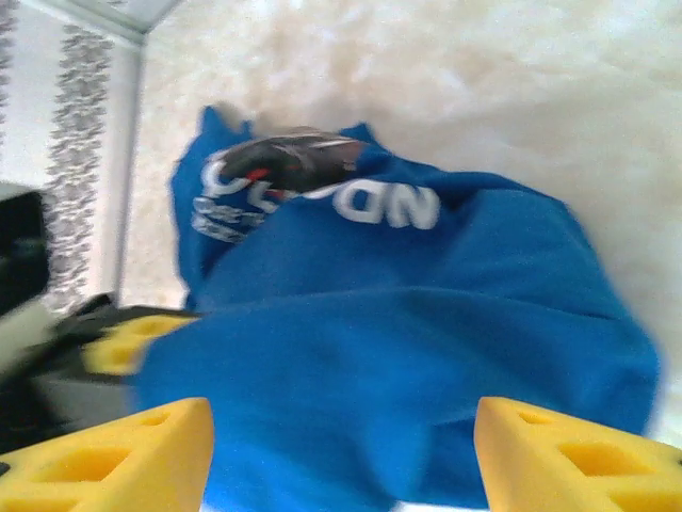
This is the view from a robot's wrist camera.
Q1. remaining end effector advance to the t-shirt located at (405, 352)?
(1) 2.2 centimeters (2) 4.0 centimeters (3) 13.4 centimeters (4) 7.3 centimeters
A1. (2) 4.0 centimeters

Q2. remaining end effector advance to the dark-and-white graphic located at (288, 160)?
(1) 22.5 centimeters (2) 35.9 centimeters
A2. (1) 22.5 centimeters

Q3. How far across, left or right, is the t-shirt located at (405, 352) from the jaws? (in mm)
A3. right: 20 millimeters

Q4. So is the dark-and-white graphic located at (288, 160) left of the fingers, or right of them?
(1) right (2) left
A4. (2) left

